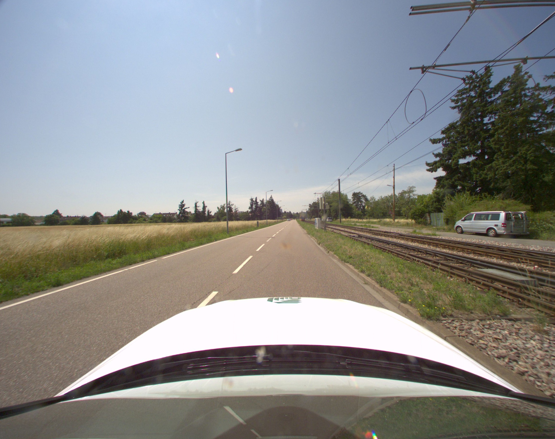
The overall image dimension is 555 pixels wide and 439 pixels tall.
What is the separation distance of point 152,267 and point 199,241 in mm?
6519

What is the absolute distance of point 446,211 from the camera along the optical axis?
23.6 metres

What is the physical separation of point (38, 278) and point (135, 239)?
14.5 feet

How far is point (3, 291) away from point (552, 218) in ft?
95.6

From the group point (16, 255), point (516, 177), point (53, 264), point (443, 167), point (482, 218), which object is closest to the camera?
point (16, 255)

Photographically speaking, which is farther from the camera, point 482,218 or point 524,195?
point 524,195

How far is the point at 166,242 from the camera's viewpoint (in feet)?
39.2

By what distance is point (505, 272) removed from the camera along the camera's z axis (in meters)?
5.30

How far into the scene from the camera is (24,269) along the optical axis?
5.45 meters

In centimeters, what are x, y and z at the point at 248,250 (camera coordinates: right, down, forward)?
(-165, 162, 1048)

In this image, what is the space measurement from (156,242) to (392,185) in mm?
40860

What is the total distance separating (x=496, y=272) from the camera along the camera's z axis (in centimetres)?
536

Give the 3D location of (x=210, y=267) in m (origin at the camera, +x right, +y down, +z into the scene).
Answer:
(-2.29, 1.58, 6.73)

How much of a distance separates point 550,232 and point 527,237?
1.09 meters

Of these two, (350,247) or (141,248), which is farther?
(141,248)

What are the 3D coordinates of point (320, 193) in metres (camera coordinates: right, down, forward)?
(9.43, -5.89, 50.13)

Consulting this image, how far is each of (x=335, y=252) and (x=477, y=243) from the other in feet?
26.8

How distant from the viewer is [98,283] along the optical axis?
5214 millimetres

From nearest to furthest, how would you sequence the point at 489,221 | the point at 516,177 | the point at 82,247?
the point at 82,247
the point at 489,221
the point at 516,177

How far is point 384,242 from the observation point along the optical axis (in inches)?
520

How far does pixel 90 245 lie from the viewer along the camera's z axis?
767cm

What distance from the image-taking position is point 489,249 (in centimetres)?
867
